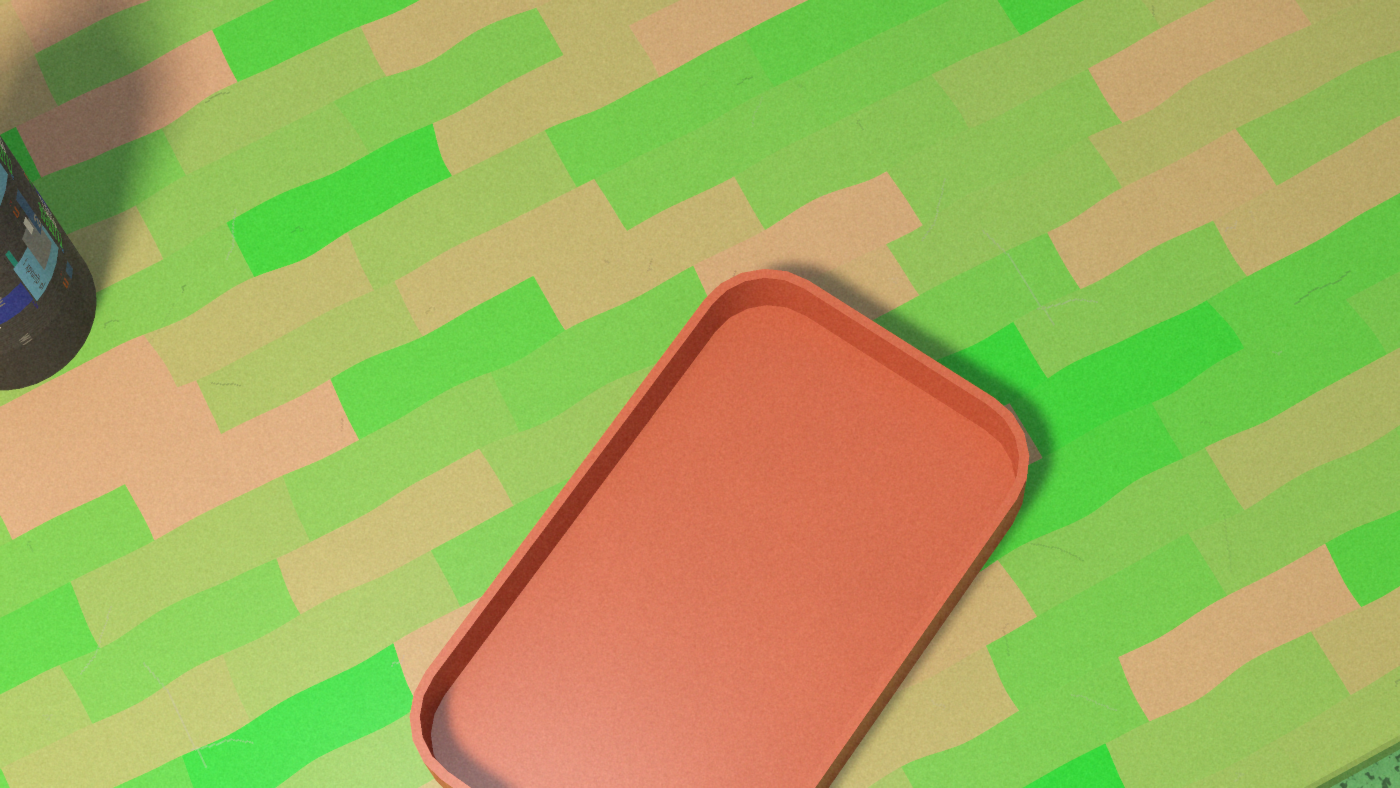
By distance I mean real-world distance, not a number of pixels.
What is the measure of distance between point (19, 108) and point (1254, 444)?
562 millimetres

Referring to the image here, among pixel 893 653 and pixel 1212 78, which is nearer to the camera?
pixel 893 653

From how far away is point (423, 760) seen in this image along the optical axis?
113.4 centimetres

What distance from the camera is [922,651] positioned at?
117.0cm

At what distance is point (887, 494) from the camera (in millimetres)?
1194

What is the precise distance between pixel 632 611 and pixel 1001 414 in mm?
172

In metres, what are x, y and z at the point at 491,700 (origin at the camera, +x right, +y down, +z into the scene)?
(-0.085, 0.126, 1.173)

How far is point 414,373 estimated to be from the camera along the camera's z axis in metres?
1.227

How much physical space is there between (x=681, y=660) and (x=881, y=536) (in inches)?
3.85

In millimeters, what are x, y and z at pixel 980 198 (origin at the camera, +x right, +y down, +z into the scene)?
(122, -85, 1240)

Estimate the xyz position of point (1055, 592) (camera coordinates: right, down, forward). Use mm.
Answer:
(146, 82, 1179)

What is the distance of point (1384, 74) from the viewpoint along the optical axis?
1.250 metres

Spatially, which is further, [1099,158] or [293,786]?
[1099,158]

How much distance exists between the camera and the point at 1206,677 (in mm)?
1164

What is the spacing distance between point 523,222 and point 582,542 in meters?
0.150

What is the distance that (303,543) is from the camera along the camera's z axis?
120.4 centimetres

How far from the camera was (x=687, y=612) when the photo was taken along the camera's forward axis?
1.181 metres

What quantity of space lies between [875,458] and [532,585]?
6.02 inches

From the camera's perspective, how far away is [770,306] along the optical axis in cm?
122.5

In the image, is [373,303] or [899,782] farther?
[373,303]

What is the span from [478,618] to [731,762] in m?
0.118
